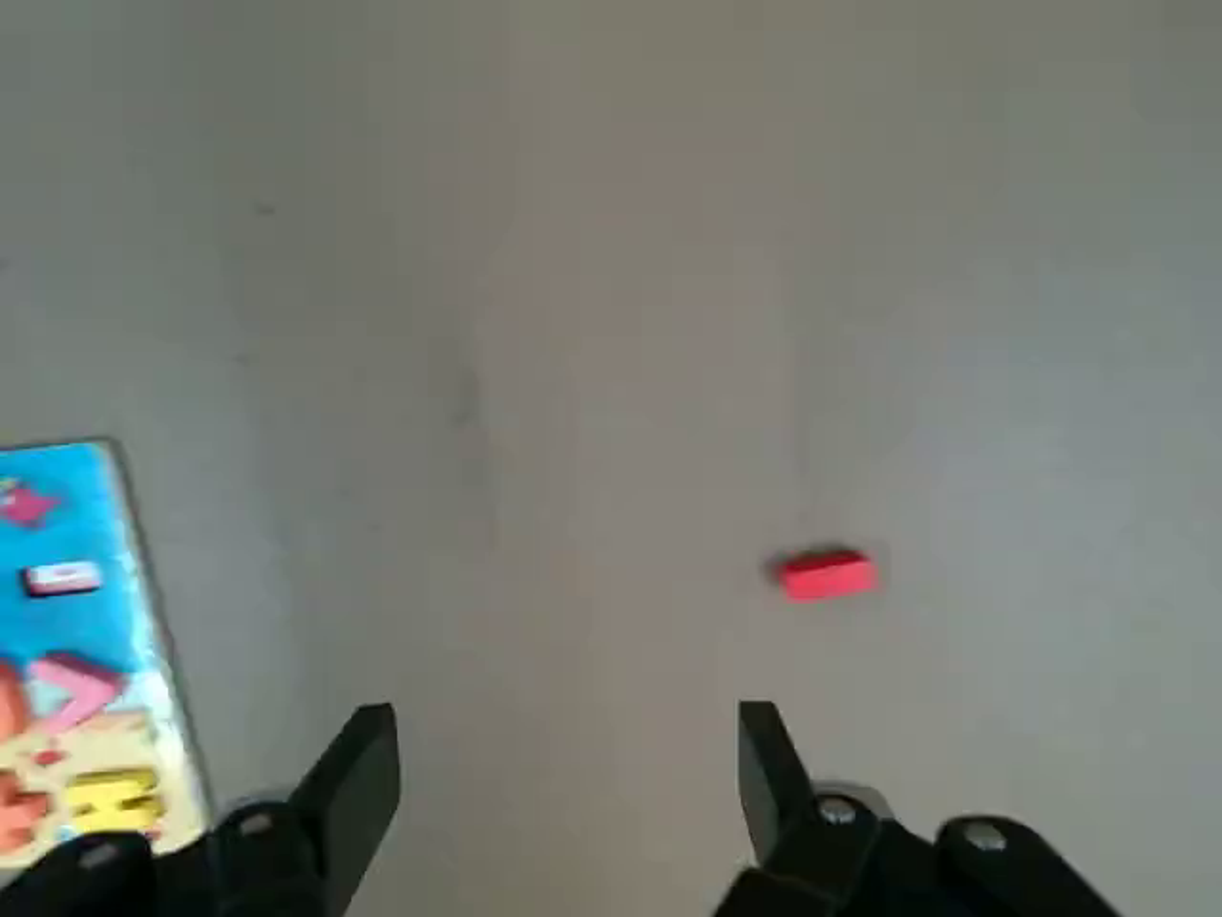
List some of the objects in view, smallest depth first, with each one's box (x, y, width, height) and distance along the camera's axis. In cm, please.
1. red block: [779, 550, 99, 52], 27.3 cm
2. pink puzzle letter: [31, 653, 95, 81], 29.6 cm
3. colorful alphabet puzzle board: [0, 441, 206, 428], 30.3 cm

